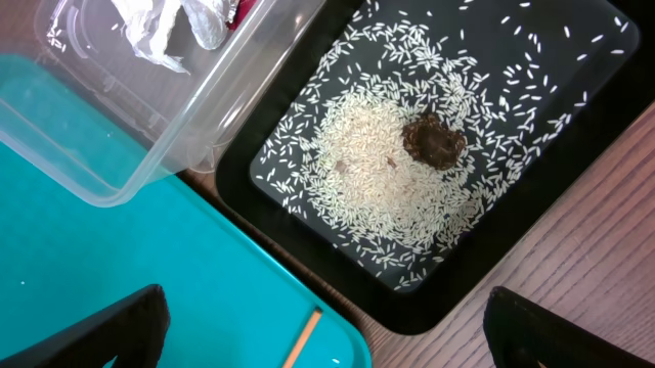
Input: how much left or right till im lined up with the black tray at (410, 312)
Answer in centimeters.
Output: right 6.7
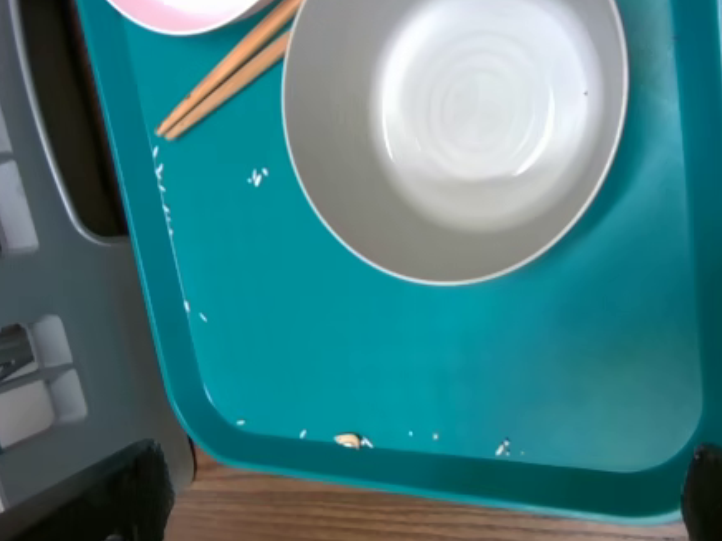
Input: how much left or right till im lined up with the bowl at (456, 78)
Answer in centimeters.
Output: right 1.2
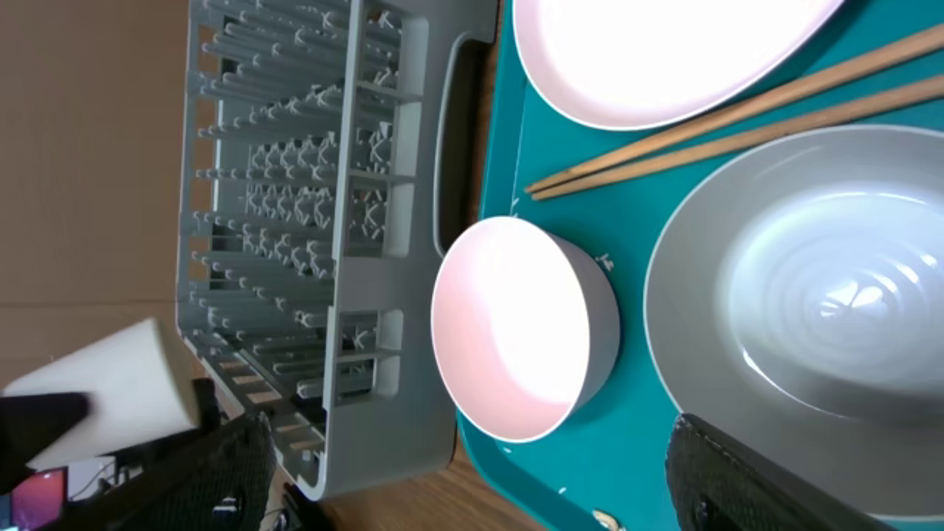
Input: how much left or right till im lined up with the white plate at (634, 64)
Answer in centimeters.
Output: right 8.4
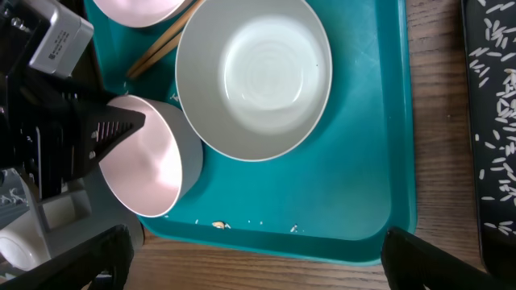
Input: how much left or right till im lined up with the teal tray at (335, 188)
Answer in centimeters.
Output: right 6.5
